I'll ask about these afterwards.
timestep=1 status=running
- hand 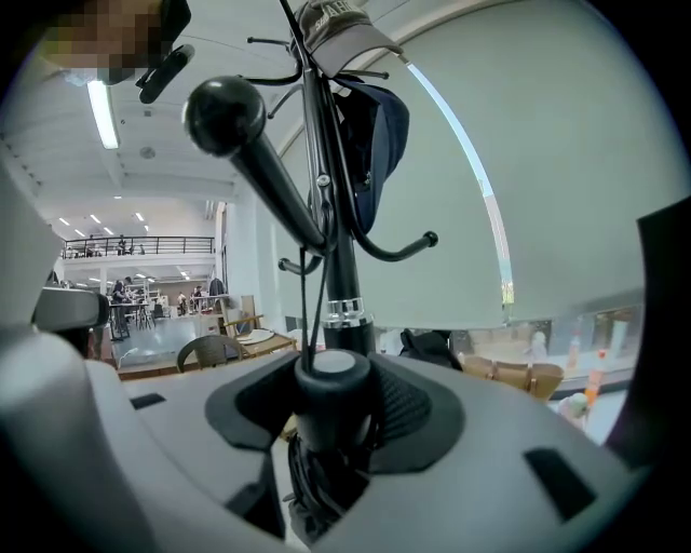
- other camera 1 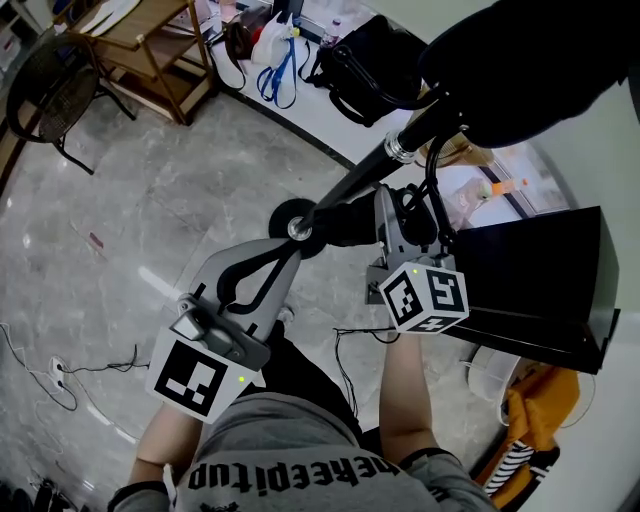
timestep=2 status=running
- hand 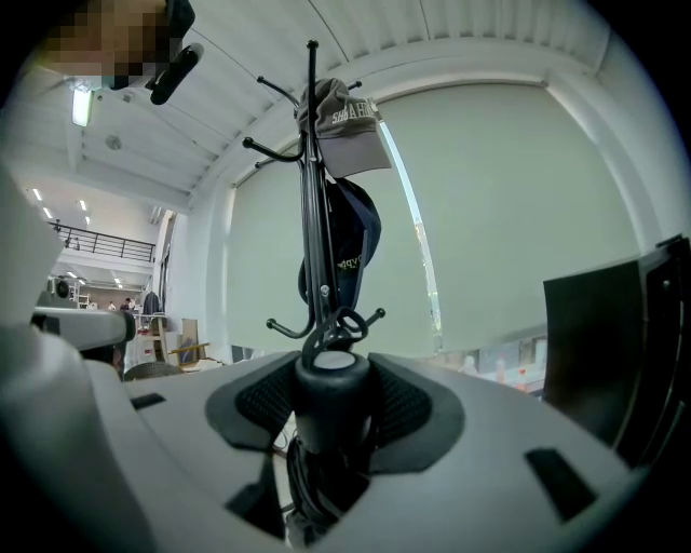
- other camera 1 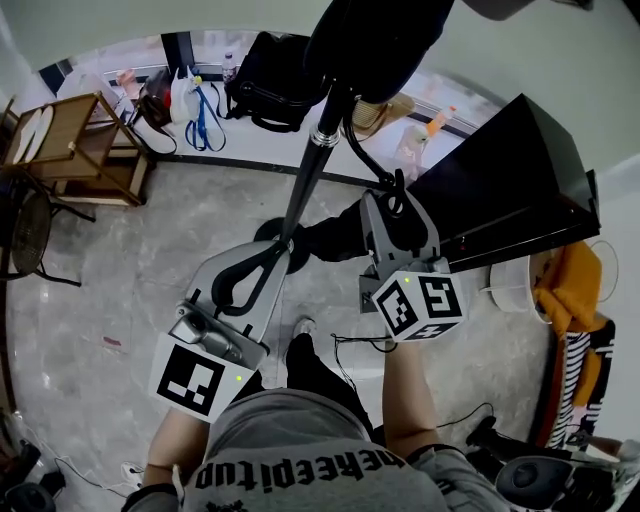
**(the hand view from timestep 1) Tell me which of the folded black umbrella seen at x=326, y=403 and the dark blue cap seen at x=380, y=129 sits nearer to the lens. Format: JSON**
{"value": "folded black umbrella"}

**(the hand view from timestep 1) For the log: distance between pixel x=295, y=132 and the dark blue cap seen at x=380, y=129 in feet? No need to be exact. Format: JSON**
{"value_ft": 6}

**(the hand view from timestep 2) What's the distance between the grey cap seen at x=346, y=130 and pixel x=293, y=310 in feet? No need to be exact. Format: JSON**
{"value_ft": 3}

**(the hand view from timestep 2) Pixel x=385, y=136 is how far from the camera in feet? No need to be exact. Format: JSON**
{"value_ft": 3}

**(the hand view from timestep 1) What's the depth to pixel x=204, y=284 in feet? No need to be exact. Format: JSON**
{"value_ft": 17}

